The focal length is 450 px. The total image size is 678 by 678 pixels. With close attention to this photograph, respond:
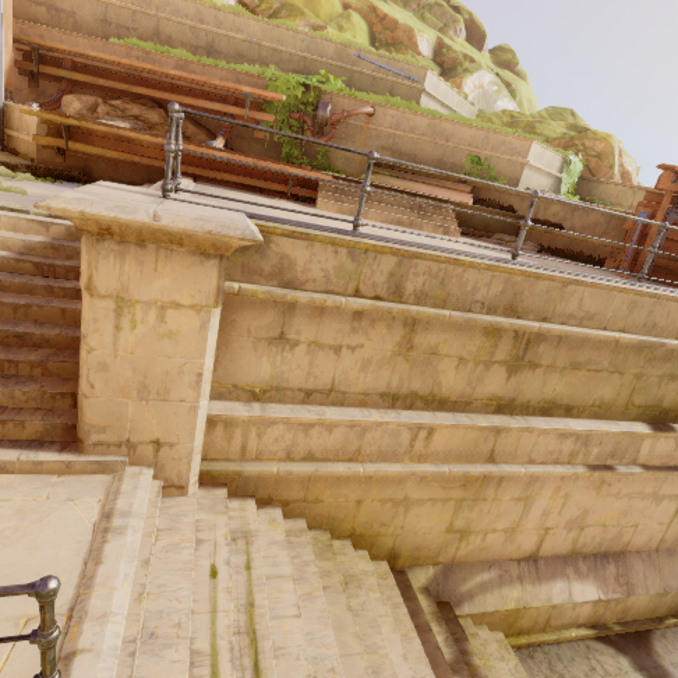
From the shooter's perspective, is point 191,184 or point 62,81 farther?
point 62,81

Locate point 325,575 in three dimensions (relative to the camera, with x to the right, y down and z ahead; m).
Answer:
(-0.16, 2.79, 5.46)

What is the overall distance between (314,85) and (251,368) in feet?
28.8

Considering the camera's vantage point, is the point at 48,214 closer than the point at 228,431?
No

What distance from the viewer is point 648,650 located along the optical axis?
26.2 feet

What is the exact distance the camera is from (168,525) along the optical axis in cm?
443

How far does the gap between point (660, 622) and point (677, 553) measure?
1.27 m

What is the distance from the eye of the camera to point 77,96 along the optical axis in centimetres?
1027

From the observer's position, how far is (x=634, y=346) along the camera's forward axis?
657 centimetres

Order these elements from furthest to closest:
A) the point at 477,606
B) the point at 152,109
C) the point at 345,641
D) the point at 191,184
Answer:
1. the point at 152,109
2. the point at 191,184
3. the point at 477,606
4. the point at 345,641

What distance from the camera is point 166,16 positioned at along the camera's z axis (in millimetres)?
11079

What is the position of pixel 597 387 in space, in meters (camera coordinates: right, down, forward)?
(3.86, 0.70, 6.70)

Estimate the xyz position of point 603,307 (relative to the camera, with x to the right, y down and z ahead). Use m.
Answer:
(3.64, -0.45, 6.14)

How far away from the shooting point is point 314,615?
474 centimetres

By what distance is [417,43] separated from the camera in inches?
726

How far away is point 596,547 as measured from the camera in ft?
26.0

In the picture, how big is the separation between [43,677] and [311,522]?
3.80 meters

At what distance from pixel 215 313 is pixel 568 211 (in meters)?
8.70

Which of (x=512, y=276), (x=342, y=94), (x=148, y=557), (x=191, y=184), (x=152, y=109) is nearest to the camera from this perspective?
(x=148, y=557)

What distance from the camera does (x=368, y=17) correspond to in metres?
18.6

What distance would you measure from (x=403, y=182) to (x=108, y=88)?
25.6ft

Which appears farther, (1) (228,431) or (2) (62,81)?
(2) (62,81)

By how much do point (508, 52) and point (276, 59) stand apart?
57.3 feet
